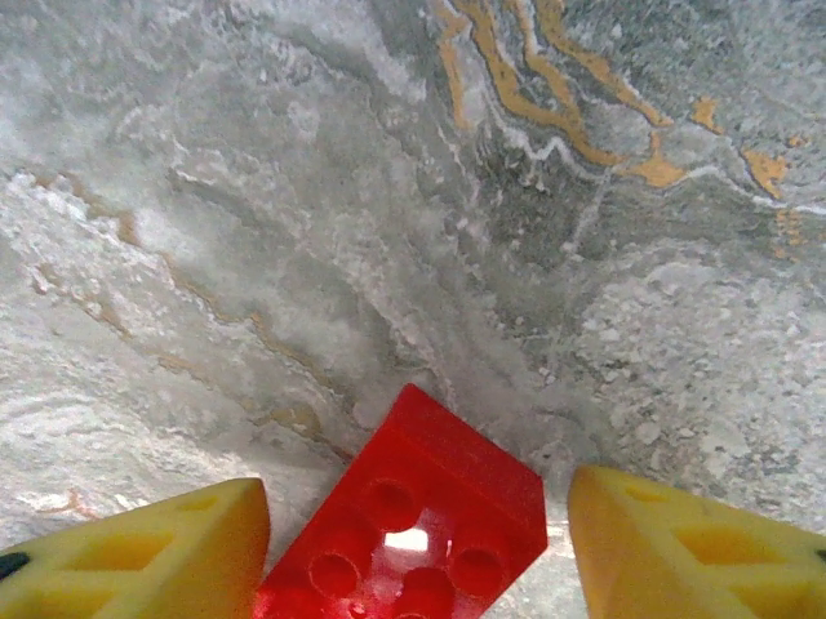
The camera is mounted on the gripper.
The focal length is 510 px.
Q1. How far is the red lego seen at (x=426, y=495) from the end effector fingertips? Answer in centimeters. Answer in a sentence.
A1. The gap from the gripper tips to the red lego seen at (x=426, y=495) is around 1.5 centimeters.

